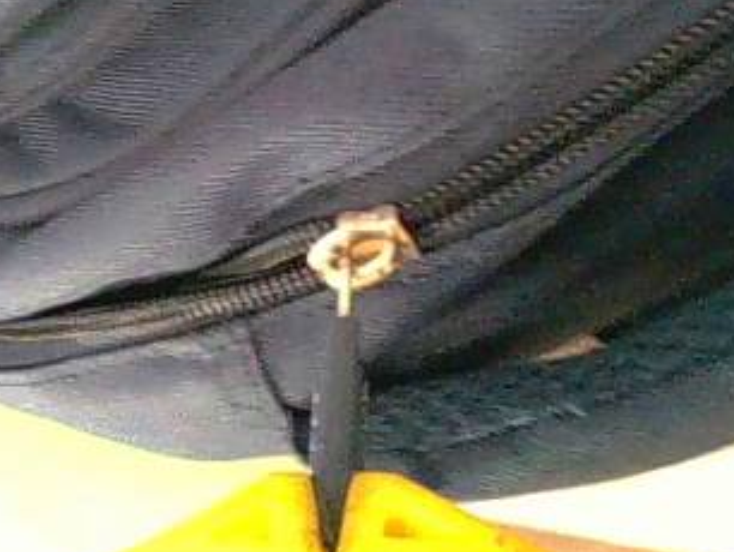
Would point (116, 462) be more than 33 cm from the camera in this shot?
No.
If I'm looking through this camera, how far away is point (229, 210) in centimetres? Digits only.
13.4
Give me the range from the camera to point (298, 87). [centimetres] Digits only.
12.6
how far away is point (137, 152) from the camera in this shot
[centimetres] Digits only.
13.7
Farther one, point (341, 481) or point (363, 234)?
point (363, 234)
Would point (442, 10) be more than 6 cm from the camera in this shot?
Yes.
how far away is point (298, 87) from point (363, 234)
[centimetres] Digits only.
2.2
